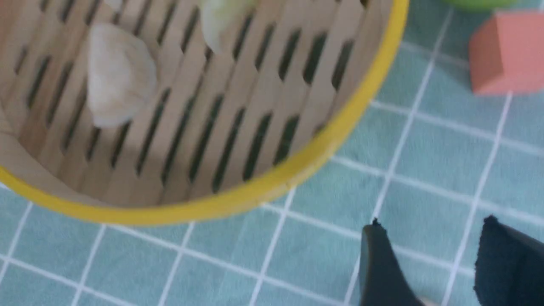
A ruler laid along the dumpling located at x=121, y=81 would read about 50 millimeters.
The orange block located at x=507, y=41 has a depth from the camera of 182 millimeters.
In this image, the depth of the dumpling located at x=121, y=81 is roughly 196 millimeters.
